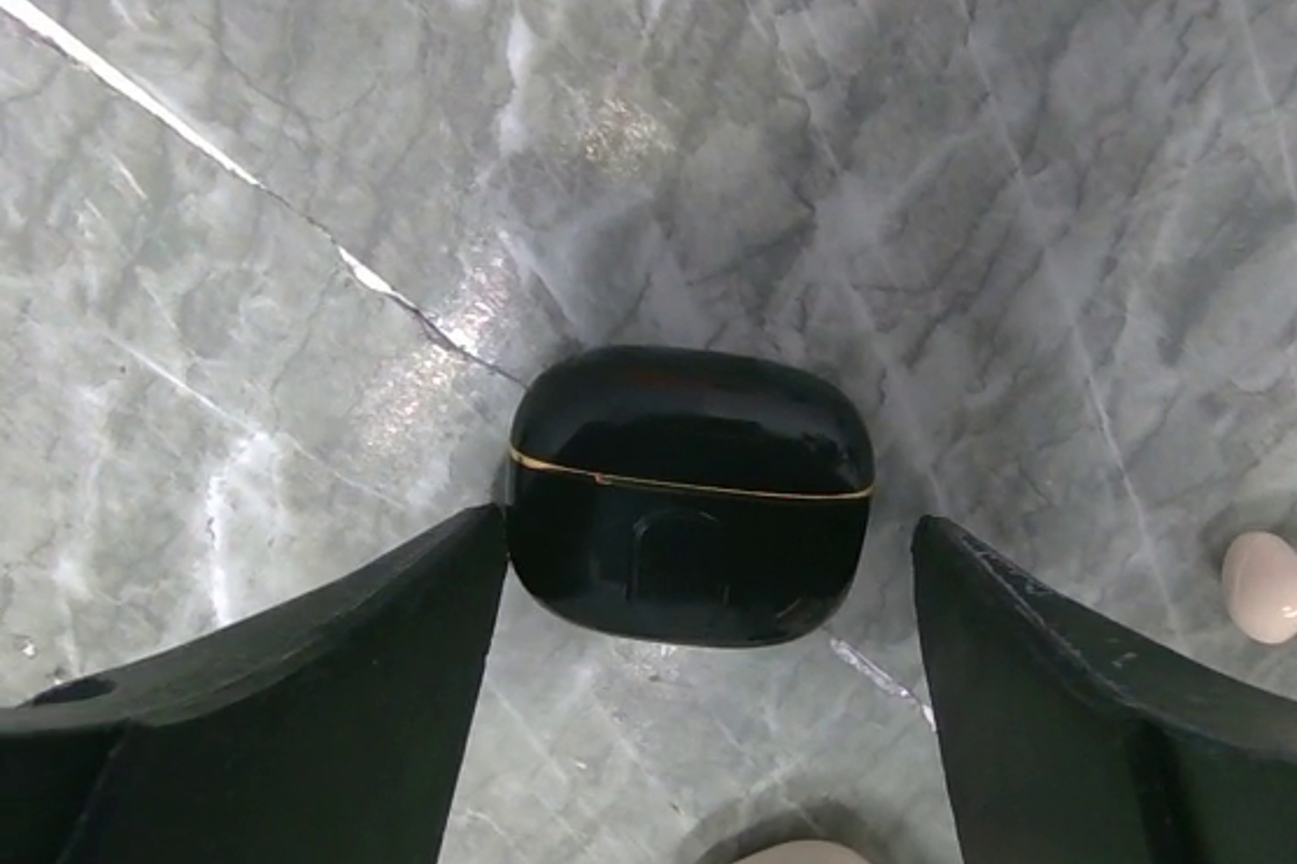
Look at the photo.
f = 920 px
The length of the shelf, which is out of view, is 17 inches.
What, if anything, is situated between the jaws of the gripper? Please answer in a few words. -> A glossy black case
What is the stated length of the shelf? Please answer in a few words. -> 17 inches
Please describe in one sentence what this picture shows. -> A glossy black rounded case with a thin gold line lies between two dark gripper jaws on a grey marble-patterned surface, with a pale rounded object at the right and part of another at the bottom edge.
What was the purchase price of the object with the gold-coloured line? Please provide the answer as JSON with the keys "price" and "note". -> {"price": null, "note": "The price cannot be determined from the photo."}
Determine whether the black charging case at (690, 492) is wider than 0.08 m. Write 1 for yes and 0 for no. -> 0
